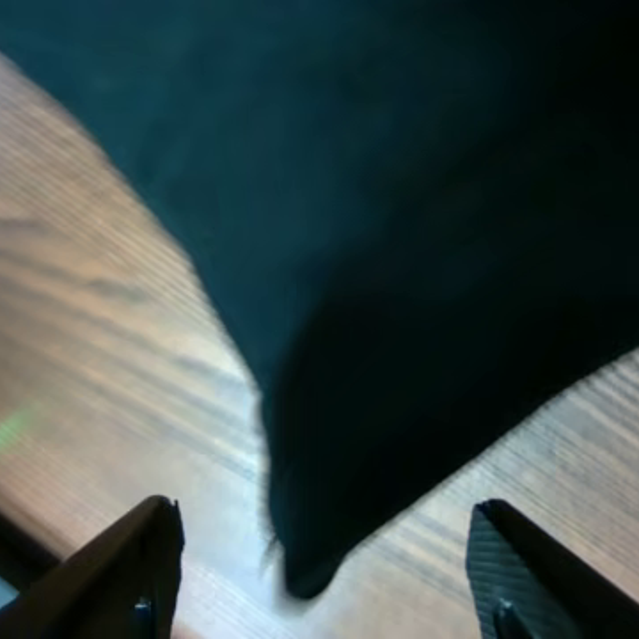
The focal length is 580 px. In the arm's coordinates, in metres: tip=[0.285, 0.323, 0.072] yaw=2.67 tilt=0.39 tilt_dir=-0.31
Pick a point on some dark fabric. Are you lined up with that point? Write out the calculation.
Dark fabric: pixel (464, 185)
Spot straight below the gripper: (431, 322)
Offset right in the picture ≈ 0.003 m
Offset up in the picture ≈ 0.038 m
Picture right, in the arm's axes = (cos(yaw), sin(yaw)) = (cos(2.67), sin(2.67)) = (-0.891, 0.454)
Picture up, in the arm's axes = (-sin(yaw), cos(yaw)) = (-0.454, -0.891)
Move = offset right · picture right + offset up · picture up = 0.003 · (-0.891, 0.454) + 0.038 · (-0.454, -0.891) = (-0.020, -0.032) m
Goal = tip + move = (0.285, 0.323) + (-0.020, -0.032) = (0.265, 0.291) m
Distance to move = √((-0.020)² + (-0.032)²) = 0.038 m
Lined up (within 0.02 m)? 0.038 ≥ 0.02, so no
